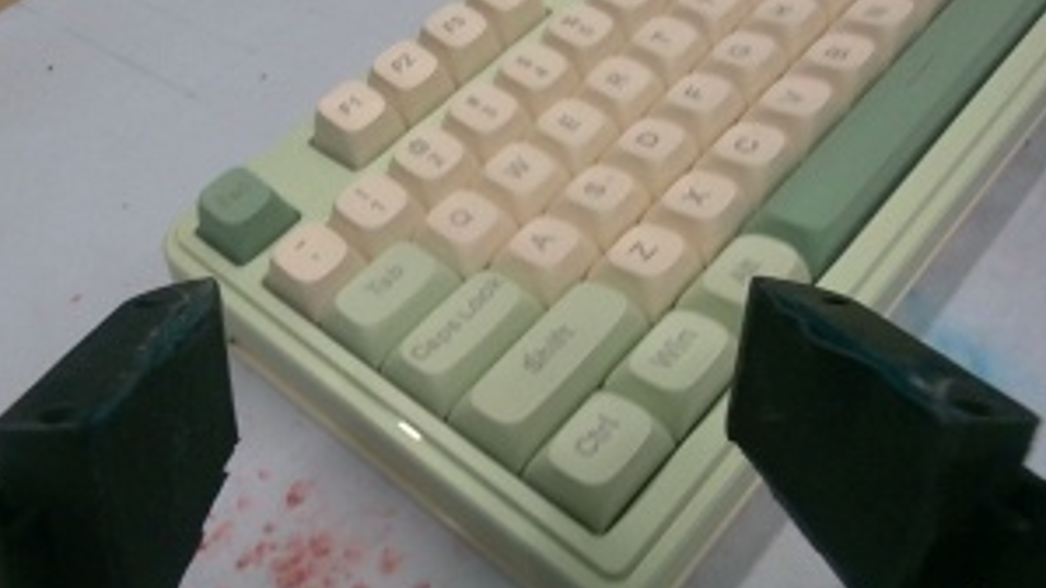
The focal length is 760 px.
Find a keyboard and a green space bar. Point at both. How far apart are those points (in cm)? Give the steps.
Keyboard: pixel (648, 131), depth ~ 17.3 cm
Green space bar: pixel (837, 187), depth ~ 15.6 cm
Difference in the image plane ~ 3.8 cm
Depth difference = 17.3 - 15.6 = 1.7 cm
Distance = sqrt(difference in the image plane**2 + depth difference**2) = sqrt(3.8**2 + 1.7**2) = 4.2 cm
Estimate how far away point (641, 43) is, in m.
0.19
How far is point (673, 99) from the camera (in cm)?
17.7
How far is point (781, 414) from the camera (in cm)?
9.9
